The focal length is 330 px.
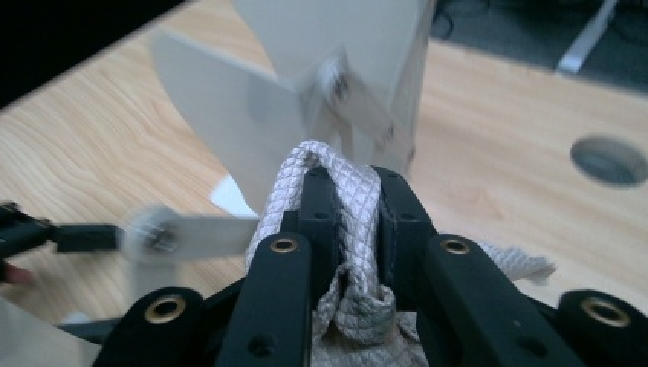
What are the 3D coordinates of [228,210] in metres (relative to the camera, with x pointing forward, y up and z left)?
(0.261, -0.021, 0.074)

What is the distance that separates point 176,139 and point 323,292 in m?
0.286

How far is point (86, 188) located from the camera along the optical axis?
296 millimetres

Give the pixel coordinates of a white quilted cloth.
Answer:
[336,164]

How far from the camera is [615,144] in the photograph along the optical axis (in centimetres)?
25.6

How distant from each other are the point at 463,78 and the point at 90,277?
35.9cm

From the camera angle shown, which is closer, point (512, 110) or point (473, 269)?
point (473, 269)

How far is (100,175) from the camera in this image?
0.304 m

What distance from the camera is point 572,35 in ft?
4.374

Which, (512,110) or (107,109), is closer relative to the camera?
(512,110)

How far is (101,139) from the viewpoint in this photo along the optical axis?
0.334m

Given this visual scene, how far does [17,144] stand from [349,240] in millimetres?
424

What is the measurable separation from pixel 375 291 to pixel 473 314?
3.0 cm

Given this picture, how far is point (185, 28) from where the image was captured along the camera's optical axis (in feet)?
1.486

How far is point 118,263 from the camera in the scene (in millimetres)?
246

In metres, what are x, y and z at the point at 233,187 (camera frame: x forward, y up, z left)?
(0.274, -0.003, 0.074)

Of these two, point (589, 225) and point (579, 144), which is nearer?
point (589, 225)

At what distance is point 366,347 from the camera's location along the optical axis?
8.4 cm
